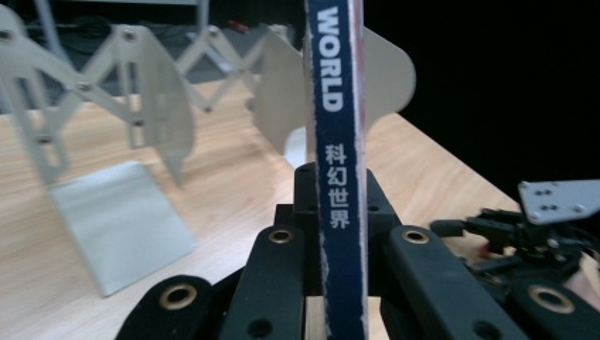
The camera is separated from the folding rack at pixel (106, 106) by 282 millimeters.
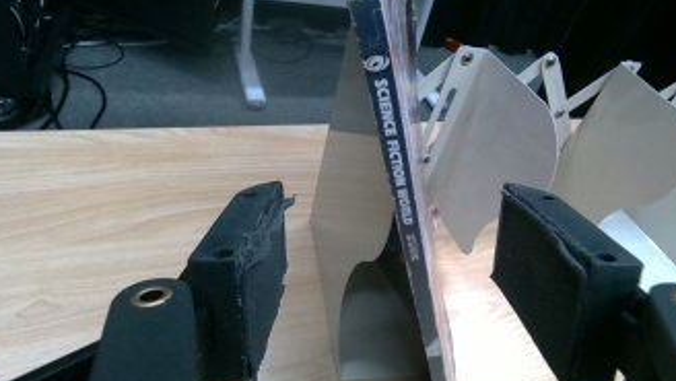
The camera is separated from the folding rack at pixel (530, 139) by 269 millimeters.
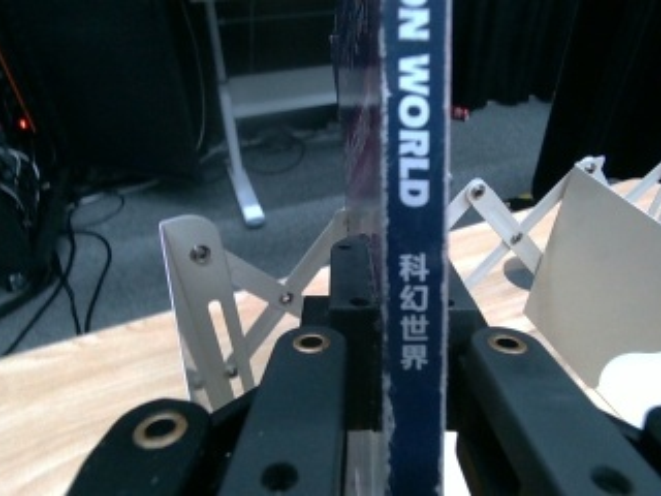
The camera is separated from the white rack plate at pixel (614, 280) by 252 millimeters.
